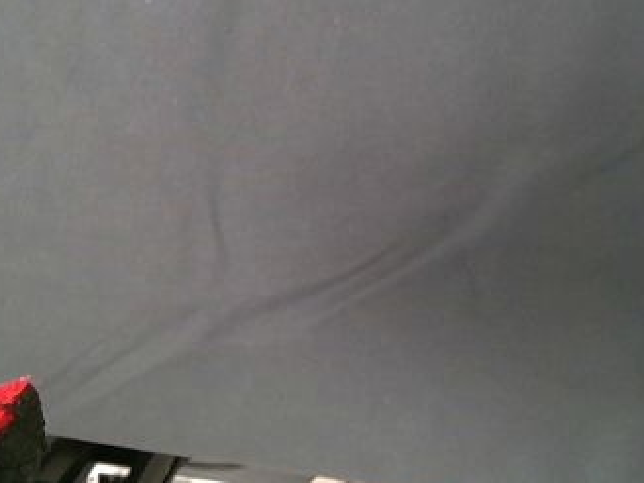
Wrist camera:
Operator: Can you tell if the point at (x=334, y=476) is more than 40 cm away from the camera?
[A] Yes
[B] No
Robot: B
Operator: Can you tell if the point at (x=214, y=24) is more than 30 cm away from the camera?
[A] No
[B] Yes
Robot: A
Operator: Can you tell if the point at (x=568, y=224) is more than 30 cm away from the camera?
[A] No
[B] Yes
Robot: A
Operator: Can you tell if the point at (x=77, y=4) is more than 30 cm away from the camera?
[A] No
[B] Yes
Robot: A
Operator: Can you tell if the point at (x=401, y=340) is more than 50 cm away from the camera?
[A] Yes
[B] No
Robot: B
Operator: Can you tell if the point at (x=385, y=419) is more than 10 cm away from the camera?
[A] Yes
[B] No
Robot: A
